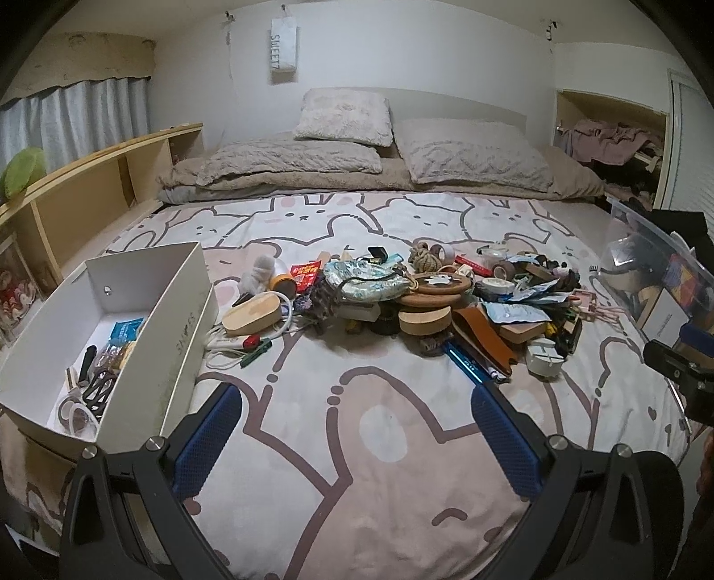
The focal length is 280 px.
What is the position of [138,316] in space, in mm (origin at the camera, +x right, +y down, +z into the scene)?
(-375, 16, 368)

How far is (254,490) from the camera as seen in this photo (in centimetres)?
19.6

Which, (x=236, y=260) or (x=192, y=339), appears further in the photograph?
(x=236, y=260)

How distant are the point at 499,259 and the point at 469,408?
31.8 centimetres

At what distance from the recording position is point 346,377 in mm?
304

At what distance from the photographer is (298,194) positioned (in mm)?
863

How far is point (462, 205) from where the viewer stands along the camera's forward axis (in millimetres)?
743

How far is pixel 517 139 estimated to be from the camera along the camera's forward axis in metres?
0.897

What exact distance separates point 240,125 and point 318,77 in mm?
441

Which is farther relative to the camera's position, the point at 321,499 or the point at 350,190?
the point at 350,190

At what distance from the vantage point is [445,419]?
253 millimetres

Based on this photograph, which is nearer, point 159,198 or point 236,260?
point 236,260

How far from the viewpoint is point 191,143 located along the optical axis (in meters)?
1.036

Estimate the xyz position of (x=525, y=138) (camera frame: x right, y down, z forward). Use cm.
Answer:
(78.9, -77.4, 90.7)

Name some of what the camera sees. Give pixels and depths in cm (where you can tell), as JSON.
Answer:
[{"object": "clear plastic bin", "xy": [660, 272]}, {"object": "white open box", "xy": [149, 309]}, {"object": "folded blanket", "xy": [357, 156], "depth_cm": 87.3}, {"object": "wooden shelf", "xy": [89, 191]}]

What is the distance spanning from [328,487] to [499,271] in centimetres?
43.4

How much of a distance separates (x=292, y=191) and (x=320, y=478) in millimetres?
873

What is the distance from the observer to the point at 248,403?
0.894ft
